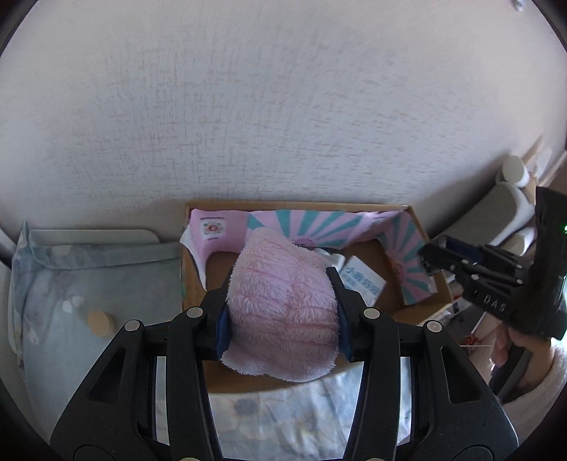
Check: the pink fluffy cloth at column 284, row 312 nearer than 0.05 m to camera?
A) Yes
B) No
B)
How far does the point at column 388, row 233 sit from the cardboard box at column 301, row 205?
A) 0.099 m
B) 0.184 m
B)
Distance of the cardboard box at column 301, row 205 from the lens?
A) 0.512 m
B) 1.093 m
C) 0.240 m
C)
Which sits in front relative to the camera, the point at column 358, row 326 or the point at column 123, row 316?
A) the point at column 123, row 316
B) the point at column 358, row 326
B)
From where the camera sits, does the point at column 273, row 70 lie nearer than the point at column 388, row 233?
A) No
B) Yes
B)
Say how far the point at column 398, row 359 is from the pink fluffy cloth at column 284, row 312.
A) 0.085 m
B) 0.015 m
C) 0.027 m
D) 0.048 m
D)
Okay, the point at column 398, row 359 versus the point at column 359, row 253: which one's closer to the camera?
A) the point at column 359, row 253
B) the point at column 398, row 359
B)
